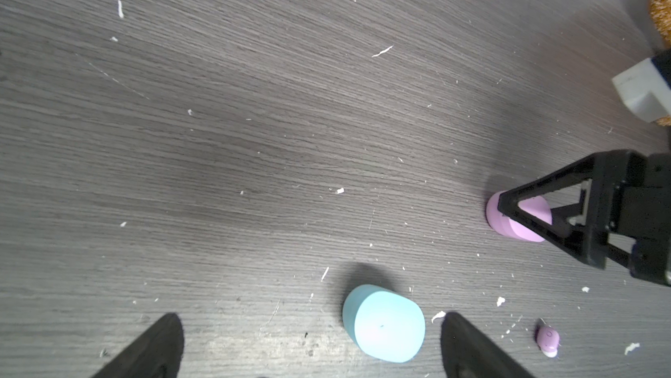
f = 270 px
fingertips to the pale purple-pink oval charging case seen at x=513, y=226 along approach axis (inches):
5
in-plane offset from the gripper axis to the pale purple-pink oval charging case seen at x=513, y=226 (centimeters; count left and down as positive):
-18, 5
